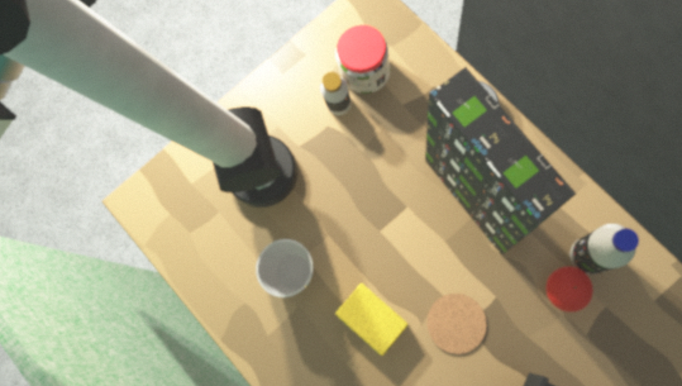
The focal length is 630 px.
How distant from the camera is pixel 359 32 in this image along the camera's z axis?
3.218 ft

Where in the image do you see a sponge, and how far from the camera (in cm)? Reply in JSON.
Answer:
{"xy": [371, 319], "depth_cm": 94.6}

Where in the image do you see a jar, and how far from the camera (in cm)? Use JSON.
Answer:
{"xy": [363, 58], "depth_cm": 97.1}

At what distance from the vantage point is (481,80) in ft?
3.423

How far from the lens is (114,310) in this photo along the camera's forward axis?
1.126 m

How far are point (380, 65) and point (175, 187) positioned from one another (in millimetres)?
396

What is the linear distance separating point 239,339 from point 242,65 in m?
1.327

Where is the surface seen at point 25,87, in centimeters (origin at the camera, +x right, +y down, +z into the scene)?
(-107.8, -36.2, 220.9)

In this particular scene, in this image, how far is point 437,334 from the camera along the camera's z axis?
0.962 meters

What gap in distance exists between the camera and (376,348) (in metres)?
0.937

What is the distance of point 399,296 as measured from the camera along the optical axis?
3.231 feet

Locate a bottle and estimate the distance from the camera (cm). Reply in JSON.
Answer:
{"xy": [604, 249], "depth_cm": 82.6}

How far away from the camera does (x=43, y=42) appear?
0.481m

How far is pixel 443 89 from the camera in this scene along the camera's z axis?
727 millimetres

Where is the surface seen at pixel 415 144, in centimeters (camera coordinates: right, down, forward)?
(12.4, -8.0, 103.3)

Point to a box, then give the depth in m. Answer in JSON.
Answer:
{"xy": [490, 162], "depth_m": 0.703}
